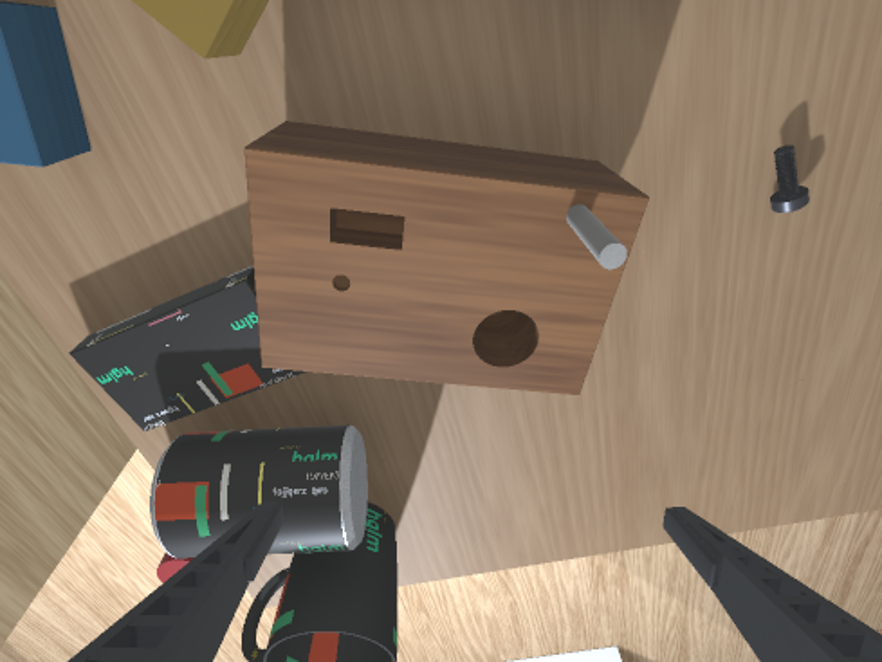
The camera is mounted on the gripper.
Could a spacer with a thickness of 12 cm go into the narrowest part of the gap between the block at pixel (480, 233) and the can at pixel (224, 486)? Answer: no
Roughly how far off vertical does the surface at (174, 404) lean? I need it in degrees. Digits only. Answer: 90
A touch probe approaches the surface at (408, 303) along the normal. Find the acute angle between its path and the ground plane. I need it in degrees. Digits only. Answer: 90
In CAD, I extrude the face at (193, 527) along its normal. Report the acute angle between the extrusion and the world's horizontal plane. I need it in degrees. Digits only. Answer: 73
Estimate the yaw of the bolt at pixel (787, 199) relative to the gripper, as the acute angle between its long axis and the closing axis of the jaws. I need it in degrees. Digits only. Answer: 62
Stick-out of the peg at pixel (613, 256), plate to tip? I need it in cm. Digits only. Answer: 4
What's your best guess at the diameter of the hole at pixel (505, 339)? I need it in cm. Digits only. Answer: 3
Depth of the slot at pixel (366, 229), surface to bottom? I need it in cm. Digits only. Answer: 2
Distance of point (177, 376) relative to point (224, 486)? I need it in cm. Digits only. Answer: 7
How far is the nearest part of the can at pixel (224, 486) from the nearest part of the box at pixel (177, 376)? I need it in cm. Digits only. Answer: 1
